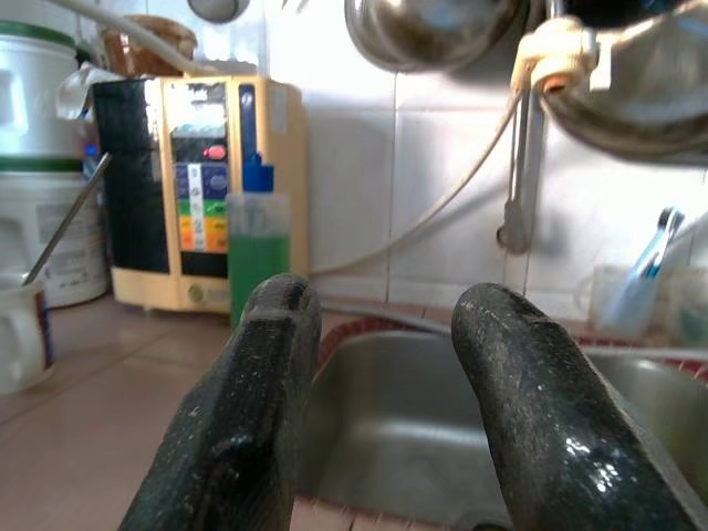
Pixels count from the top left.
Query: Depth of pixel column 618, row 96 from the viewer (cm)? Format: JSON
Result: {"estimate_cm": 48.3}
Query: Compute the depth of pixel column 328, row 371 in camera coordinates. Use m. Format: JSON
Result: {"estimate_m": 0.494}
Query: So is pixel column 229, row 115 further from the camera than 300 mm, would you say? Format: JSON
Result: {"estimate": true}
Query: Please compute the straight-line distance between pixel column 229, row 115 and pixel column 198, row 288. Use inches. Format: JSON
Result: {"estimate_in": 7.9}
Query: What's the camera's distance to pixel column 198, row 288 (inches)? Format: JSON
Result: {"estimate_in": 20.6}
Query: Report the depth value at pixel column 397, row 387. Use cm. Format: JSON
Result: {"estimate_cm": 58.2}
